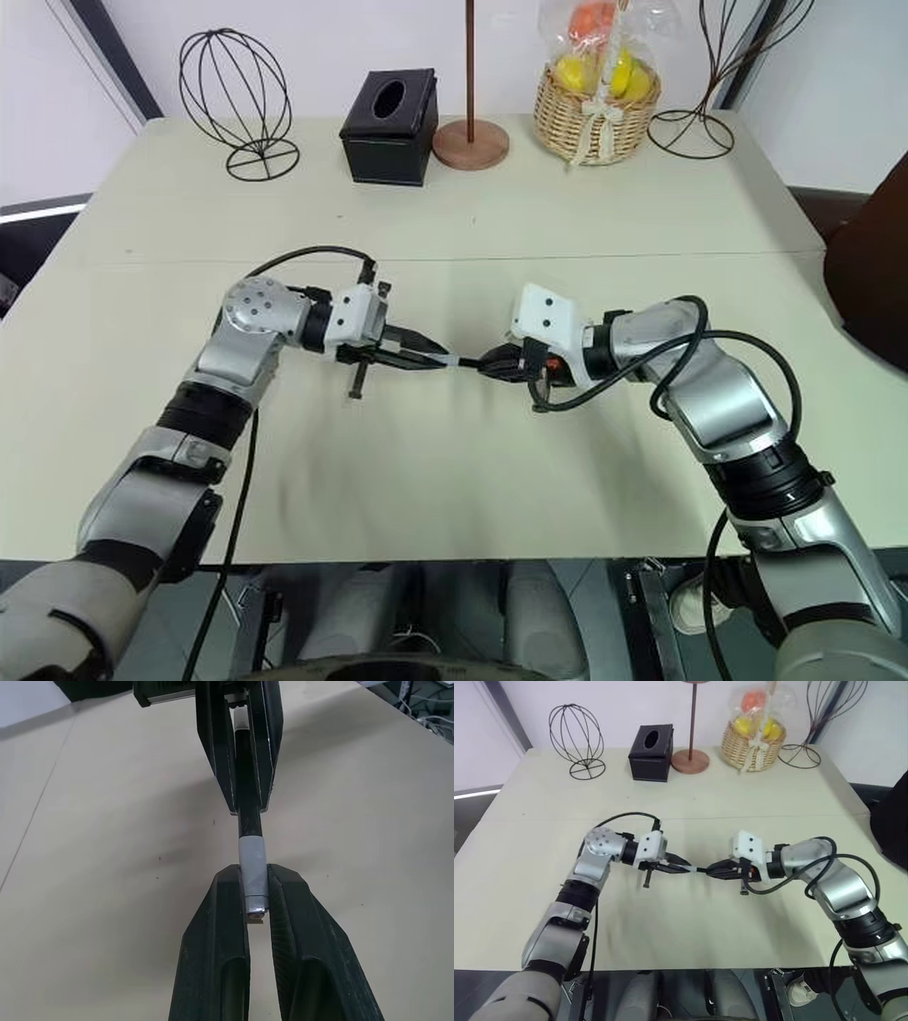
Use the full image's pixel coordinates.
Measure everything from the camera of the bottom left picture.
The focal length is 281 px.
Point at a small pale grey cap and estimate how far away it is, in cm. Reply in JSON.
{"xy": [254, 866], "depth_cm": 9.4}
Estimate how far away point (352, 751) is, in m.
0.233
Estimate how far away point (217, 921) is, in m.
0.067
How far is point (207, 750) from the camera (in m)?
0.111
